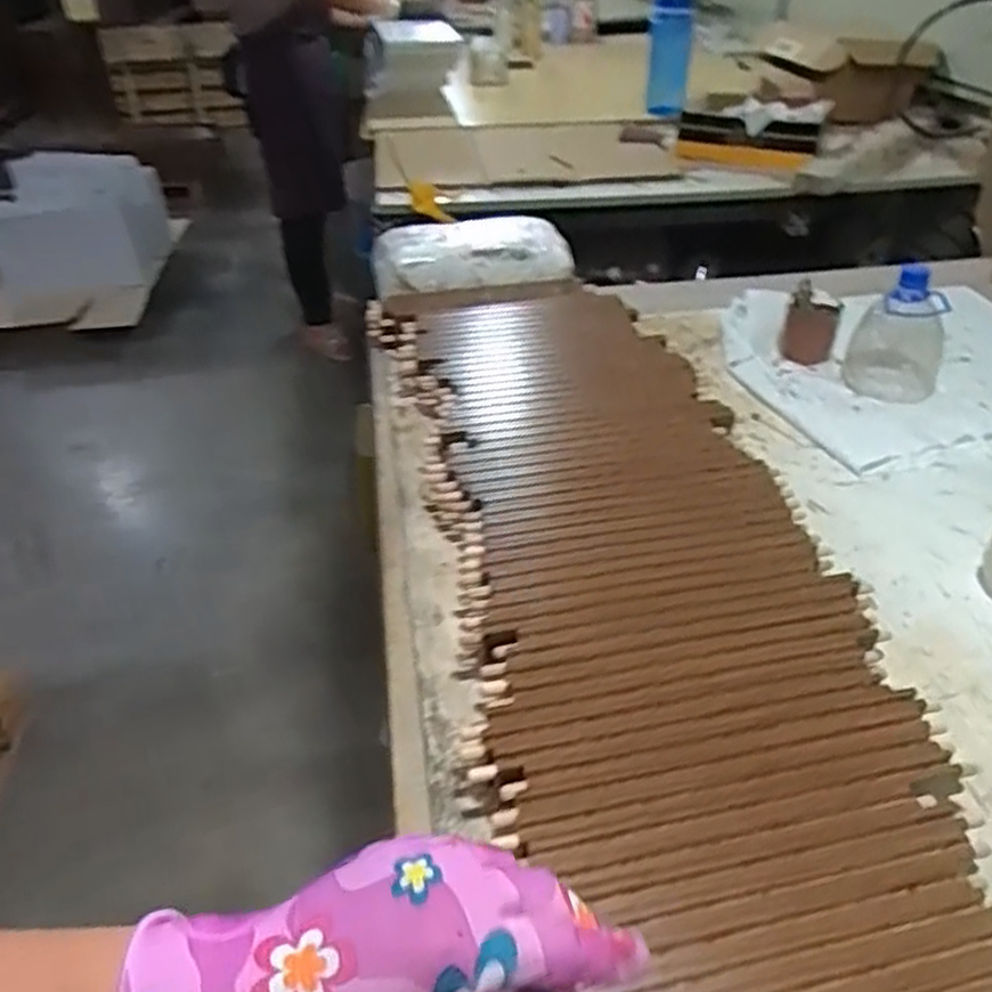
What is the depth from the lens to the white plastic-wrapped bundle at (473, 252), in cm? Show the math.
Opposite edges: (372, 265), (568, 245)
Actual size across the view ~ 26.1 cm
Apparent size = sqrt((568 - 372)**2 + (265 - 245)**2) = 197 px
Focal length ~ 810 px
Distance = focal length * actual size / apparent size = 810 * 26.1 / 197 = 107.3 cm
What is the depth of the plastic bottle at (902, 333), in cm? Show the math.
Opposite edges: (916, 263), (882, 400)
Actual size across the view ~ 15.4 cm
Apparent size = sqrt((916 - 882)**2 + (400 - 263)**2) = 141 px
Distance = focal length * actual size / apparent size = 810 * 15.4 / 141 = 88.5 cm
